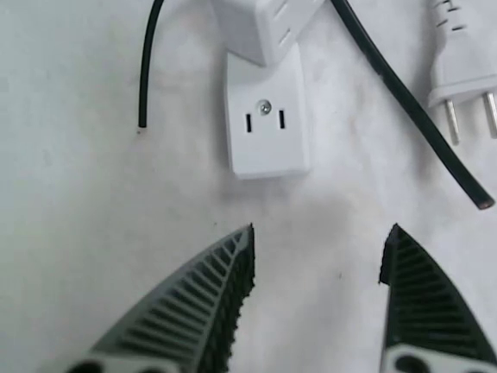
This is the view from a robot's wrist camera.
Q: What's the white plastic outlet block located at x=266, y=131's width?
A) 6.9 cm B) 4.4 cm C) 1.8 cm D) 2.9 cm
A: D)
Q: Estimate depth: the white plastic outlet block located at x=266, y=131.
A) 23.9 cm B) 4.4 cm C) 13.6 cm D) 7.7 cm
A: C)
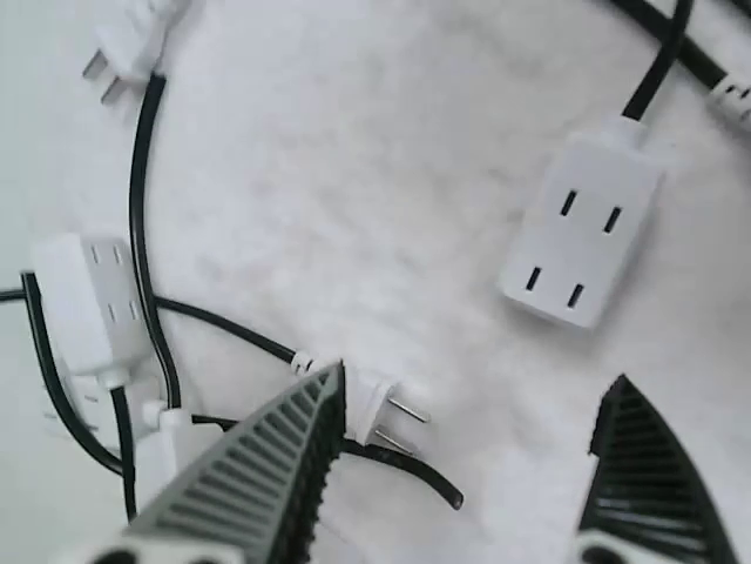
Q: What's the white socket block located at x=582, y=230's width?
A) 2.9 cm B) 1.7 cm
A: A)
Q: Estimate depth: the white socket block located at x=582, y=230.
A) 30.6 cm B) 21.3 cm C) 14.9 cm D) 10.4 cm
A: C)
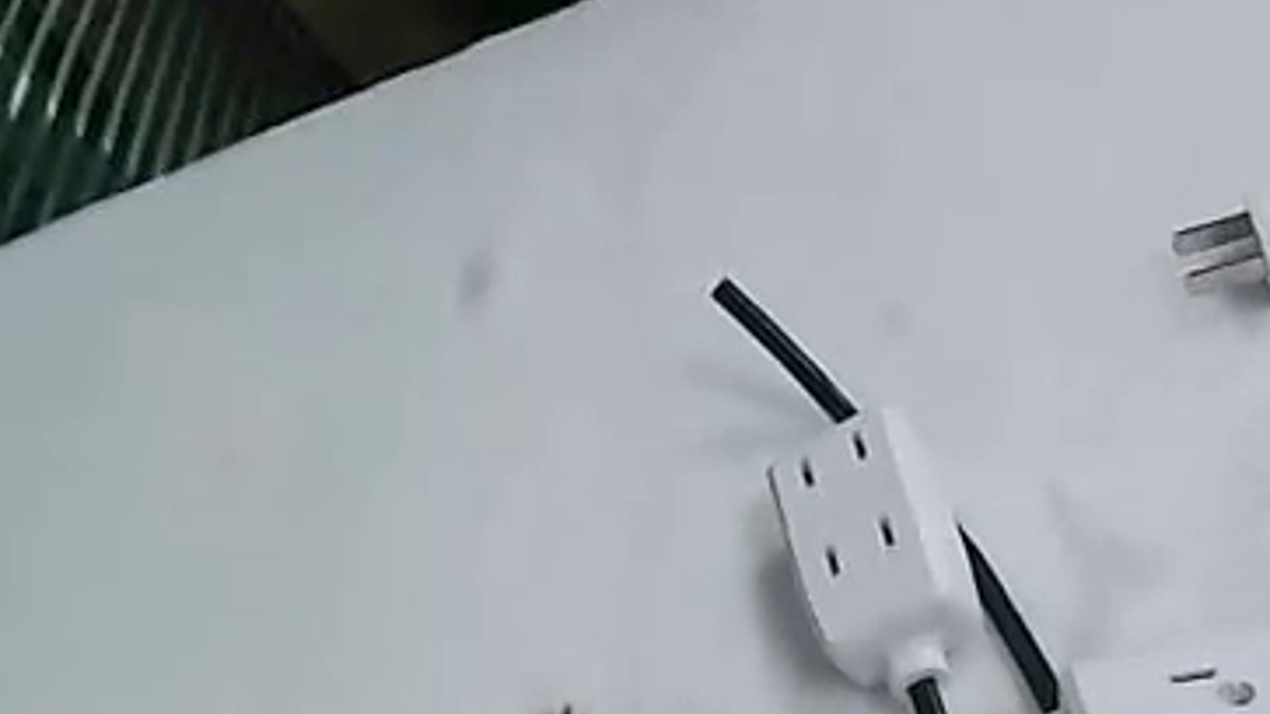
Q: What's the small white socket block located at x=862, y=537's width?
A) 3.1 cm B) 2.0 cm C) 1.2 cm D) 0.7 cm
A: A)
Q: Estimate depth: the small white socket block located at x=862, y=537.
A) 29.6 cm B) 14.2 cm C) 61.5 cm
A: A)
